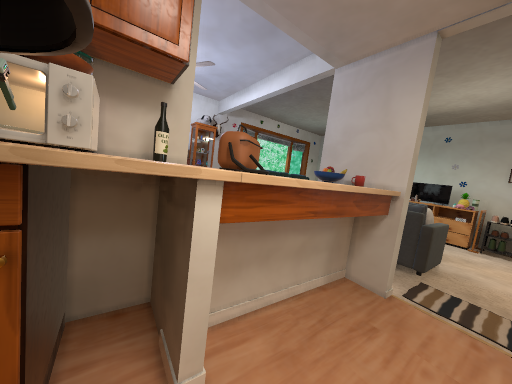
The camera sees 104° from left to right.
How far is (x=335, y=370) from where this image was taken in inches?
38.83

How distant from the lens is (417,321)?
1.443 meters

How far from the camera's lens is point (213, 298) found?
3.770 feet

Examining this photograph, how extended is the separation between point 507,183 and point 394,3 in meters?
4.407

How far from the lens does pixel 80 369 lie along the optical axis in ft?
2.770

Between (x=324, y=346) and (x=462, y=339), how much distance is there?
1.003 m

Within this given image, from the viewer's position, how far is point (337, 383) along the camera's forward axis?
923 millimetres

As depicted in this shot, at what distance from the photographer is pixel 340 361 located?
3.411ft

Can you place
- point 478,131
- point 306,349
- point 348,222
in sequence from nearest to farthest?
point 306,349 → point 348,222 → point 478,131

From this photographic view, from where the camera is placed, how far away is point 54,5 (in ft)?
0.707

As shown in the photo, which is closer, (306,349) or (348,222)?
(306,349)

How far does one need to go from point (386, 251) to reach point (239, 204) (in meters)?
1.538

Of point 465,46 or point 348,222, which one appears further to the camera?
point 465,46

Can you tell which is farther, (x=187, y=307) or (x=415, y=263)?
(x=415, y=263)

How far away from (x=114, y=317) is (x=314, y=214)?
50.29 inches

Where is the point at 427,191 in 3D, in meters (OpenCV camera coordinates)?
(3.669, -0.011, 4.269)

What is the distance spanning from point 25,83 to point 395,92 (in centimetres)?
232.7

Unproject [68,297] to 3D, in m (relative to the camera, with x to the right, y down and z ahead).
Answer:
(-0.991, 0.557, 1.054)

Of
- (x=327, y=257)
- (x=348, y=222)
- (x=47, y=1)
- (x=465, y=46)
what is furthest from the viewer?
(x=465, y=46)

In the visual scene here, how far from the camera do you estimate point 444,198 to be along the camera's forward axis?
404.6cm

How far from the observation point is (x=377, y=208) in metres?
1.563

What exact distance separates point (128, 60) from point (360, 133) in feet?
6.194

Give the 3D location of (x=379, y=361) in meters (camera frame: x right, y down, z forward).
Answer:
(0.662, 0.908, 1.069)
